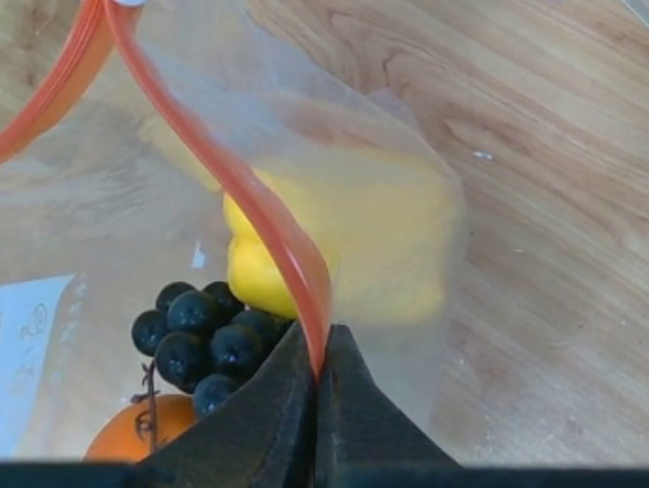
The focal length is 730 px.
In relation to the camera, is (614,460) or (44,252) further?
(44,252)

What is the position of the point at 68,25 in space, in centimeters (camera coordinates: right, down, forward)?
(-14.5, -12.4, 41.8)

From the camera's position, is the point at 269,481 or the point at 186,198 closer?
the point at 269,481

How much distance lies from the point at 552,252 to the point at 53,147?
0.902 feet

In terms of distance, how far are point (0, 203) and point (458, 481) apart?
425 millimetres

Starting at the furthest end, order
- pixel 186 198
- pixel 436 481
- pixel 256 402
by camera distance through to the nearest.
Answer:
pixel 186 198
pixel 256 402
pixel 436 481

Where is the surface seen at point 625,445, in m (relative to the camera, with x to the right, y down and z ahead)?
(0.147, 0.098, 0.349)

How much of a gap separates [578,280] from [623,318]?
2.8 centimetres

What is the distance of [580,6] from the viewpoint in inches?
14.49

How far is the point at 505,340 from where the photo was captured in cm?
36.3

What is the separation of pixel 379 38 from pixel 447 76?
0.04 metres

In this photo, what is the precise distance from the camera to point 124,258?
1.307 ft

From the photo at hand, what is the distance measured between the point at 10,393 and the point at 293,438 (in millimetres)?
361

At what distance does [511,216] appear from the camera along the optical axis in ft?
1.20

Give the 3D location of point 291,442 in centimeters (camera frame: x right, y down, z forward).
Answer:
(-0.4, 2.3, 8.6)

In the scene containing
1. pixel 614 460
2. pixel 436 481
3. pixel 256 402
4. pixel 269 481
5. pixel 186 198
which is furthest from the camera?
pixel 186 198

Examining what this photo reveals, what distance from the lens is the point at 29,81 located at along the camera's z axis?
1.375ft

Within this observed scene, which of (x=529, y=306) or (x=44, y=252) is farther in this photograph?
(x=44, y=252)

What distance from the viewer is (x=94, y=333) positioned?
1.307 feet

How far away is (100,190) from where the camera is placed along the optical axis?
403 mm

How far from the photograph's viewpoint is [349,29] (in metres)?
0.39

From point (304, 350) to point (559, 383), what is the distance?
266mm

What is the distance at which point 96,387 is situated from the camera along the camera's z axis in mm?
396
